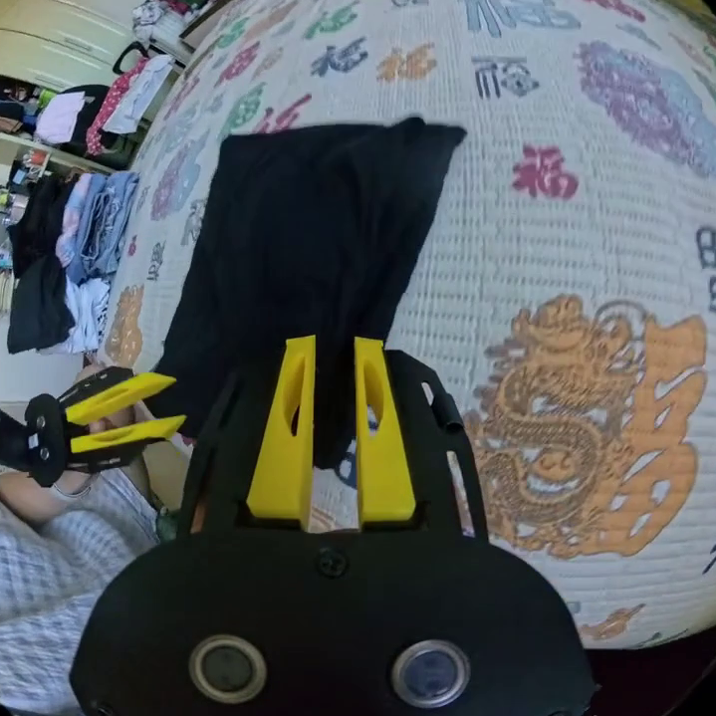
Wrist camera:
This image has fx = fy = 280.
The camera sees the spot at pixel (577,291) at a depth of 13.3 cm.
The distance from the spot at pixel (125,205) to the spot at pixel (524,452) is 83.1 cm.
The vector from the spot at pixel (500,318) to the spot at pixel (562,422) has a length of 7.2 cm.
